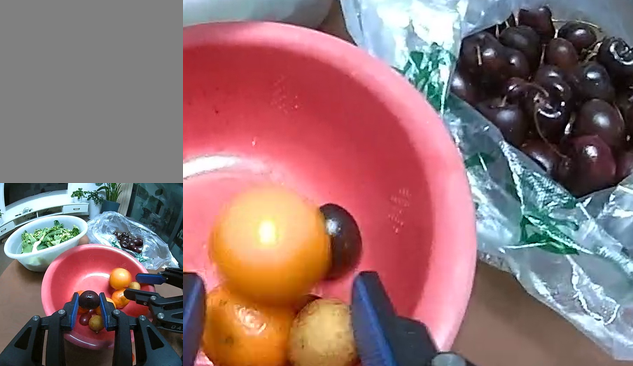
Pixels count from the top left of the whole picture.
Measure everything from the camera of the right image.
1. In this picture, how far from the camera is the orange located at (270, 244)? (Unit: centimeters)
It's about 11.4cm away.
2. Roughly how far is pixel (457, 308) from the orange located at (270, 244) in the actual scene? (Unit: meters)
~0.055m
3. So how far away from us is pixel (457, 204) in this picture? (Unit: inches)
Close to 5.3in.
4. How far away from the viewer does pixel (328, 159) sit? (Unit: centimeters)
Around 17.9cm.
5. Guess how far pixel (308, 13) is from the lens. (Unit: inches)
The camera is 8.0in from pixel (308, 13).
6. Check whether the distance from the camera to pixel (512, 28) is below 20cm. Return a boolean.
false
